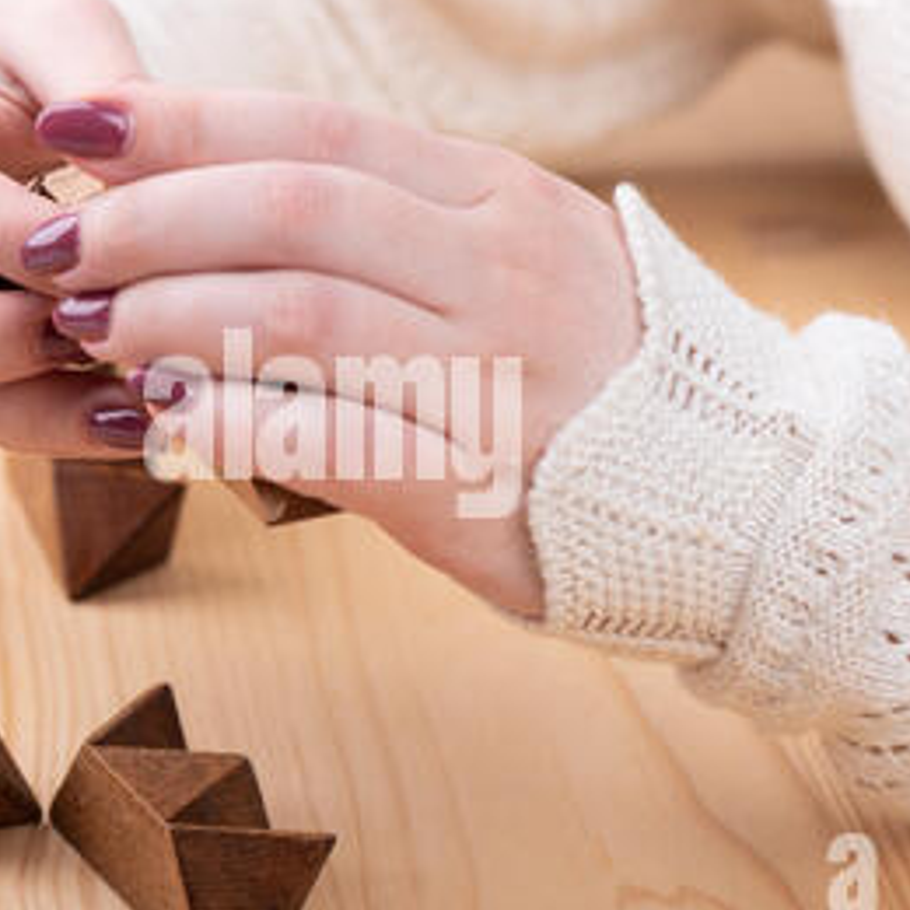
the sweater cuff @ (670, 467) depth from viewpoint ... 60 cm
